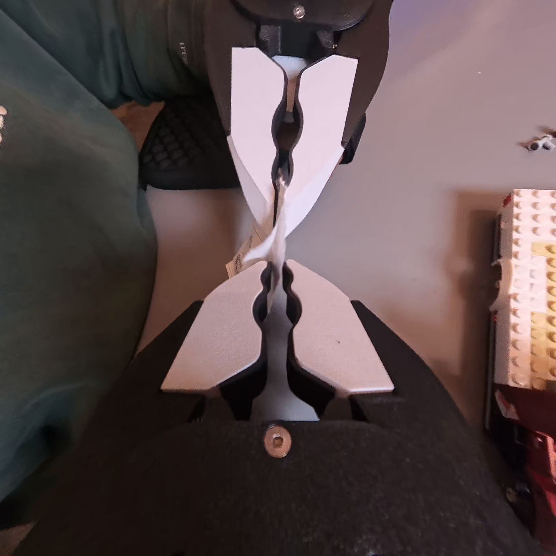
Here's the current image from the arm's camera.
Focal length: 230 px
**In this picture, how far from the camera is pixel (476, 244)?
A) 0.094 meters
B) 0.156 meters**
B)

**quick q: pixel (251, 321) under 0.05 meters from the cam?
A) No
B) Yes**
A)

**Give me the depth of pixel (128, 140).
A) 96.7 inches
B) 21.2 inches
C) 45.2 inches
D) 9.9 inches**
D)

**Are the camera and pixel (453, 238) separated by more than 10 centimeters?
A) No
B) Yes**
B)

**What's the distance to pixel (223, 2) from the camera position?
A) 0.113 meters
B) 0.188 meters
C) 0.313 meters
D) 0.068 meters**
A)

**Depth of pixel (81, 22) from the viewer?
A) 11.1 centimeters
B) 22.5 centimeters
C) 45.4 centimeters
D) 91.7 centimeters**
B)

